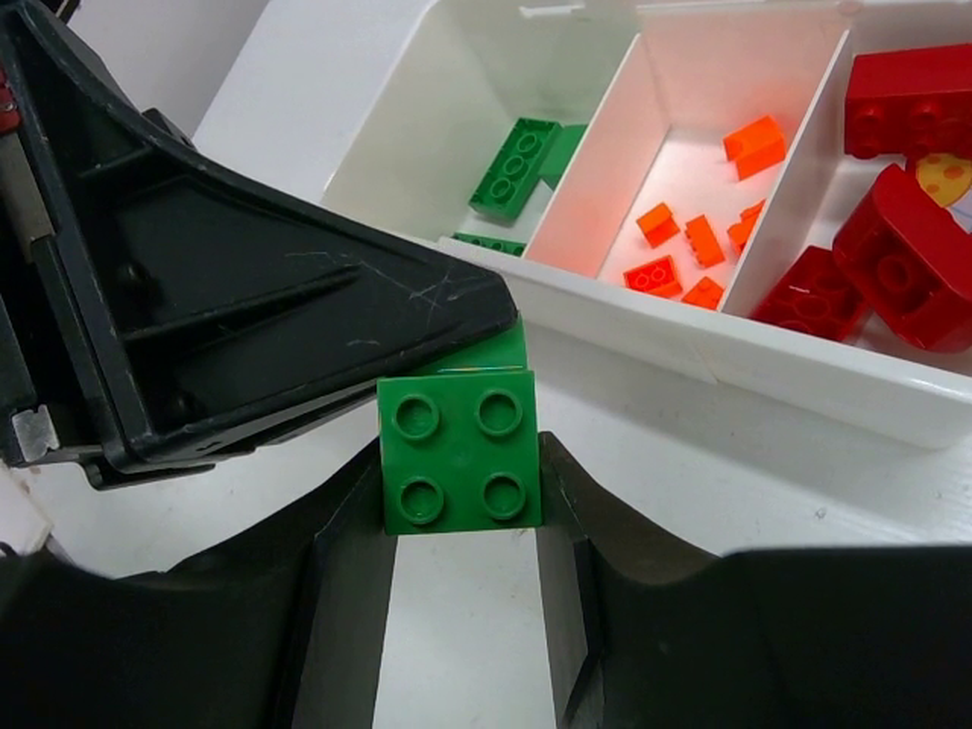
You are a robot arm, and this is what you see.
Seen from the camera, the red lego at pixel <814, 302> lies at a depth of 22.8 centimeters.
The green brick at pixel <460, 451> is approximately 3.3 centimeters in width.
The distance between the lens and the green brick at pixel <460, 451> is 12.6 centimeters.
